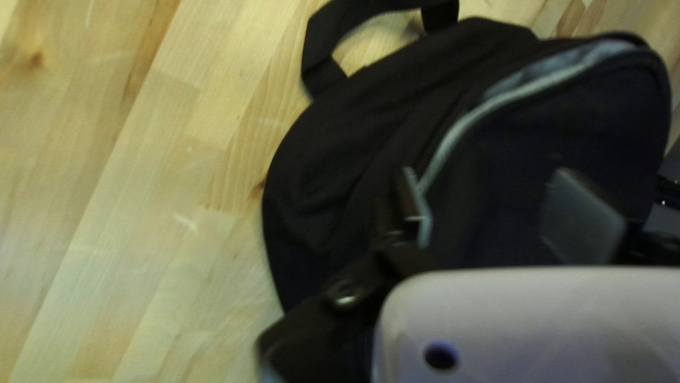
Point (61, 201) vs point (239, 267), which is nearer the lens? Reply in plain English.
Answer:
I'd say point (61, 201).
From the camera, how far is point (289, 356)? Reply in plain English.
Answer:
Approximately 90 mm.
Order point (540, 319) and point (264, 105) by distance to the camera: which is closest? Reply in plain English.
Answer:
Point (540, 319) is closer to the camera.
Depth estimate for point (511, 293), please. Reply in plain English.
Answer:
Roughly 82 mm.
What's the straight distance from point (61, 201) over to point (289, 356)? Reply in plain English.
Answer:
It comes to 181 mm.
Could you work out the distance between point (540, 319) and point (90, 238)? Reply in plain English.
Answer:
My estimate is 233 mm.
